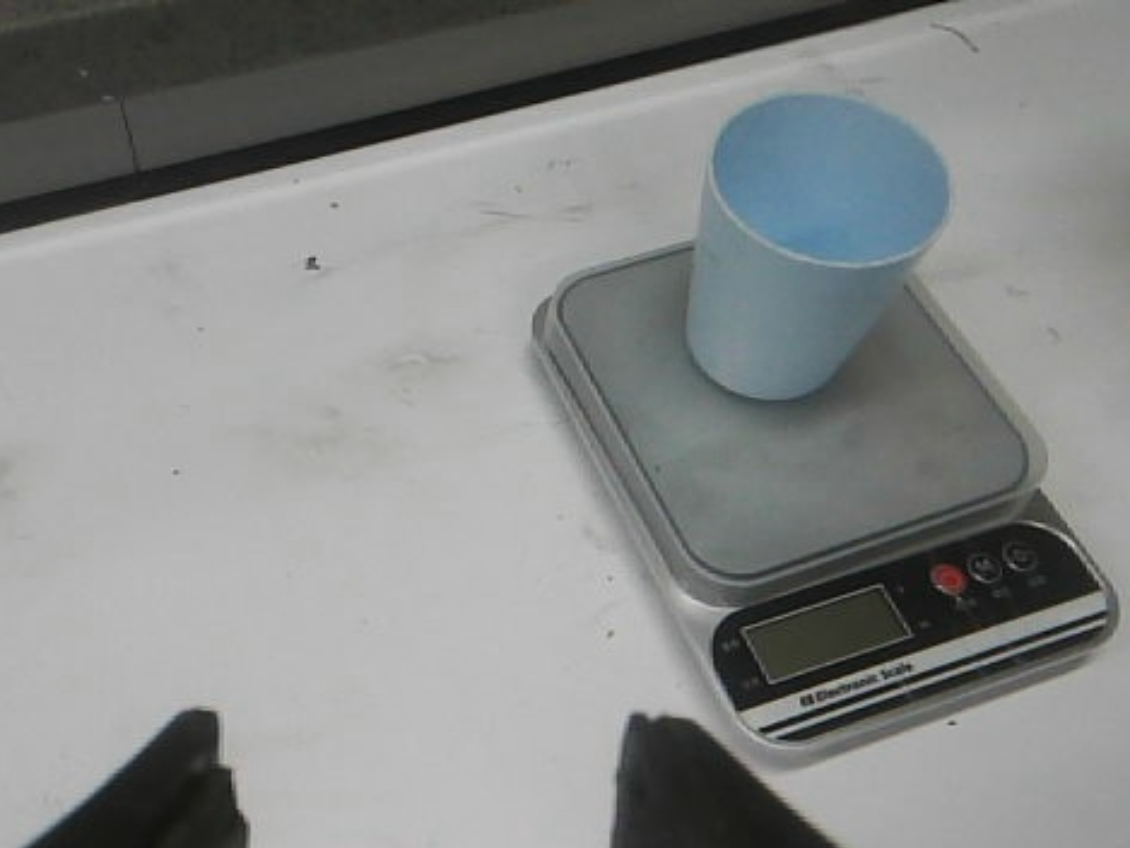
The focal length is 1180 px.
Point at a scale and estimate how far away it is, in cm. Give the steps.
Position in the image: (861, 555)
Edges: (646, 560), (991, 381)
Apparent size = √((991 - 646)² + (560 - 381)²) = 389 px
Real size ≈ 14.6 cm
Distance from the camera = focal length · real size / apparent size = 1180 · 14.6 / 389 = 44.3 cm
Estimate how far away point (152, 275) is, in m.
0.498
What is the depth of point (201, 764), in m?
0.106
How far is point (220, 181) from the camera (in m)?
0.528
